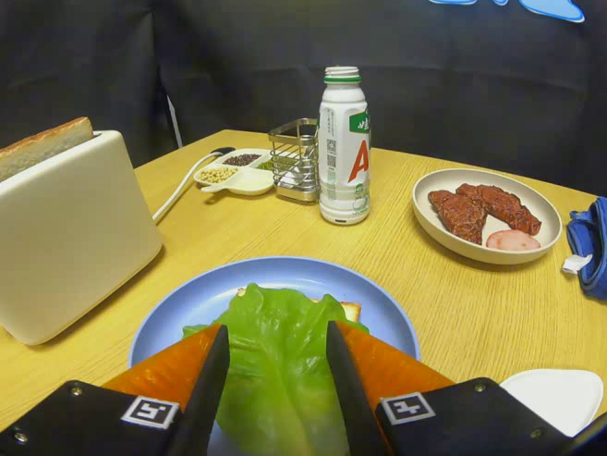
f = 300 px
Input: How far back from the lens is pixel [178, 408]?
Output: It's roughly 68 mm from the lens.
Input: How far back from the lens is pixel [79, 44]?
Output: It's roughly 570 mm from the lens.
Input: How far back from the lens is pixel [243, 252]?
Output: It's roughly 341 mm from the lens.
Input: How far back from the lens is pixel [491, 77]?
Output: It's roughly 435 mm from the lens.
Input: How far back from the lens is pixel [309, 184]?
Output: It's roughly 413 mm from the lens.
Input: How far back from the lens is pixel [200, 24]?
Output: It's roughly 665 mm from the lens.
